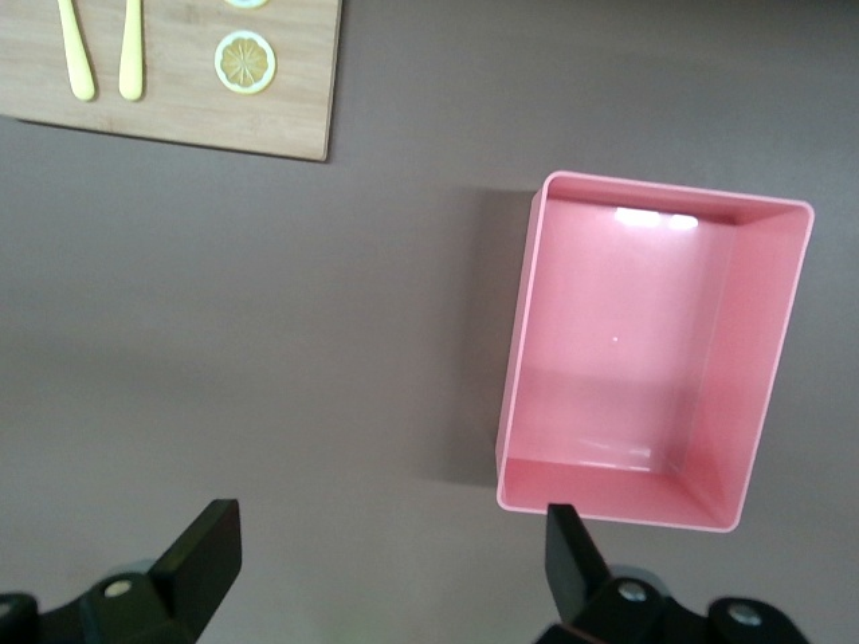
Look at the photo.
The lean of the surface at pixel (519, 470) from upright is 4 degrees.
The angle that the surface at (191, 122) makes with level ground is 2 degrees.
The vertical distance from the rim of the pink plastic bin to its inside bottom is 9.5 cm.
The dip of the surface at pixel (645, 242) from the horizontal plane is 0 degrees.
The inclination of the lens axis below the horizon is 80 degrees.
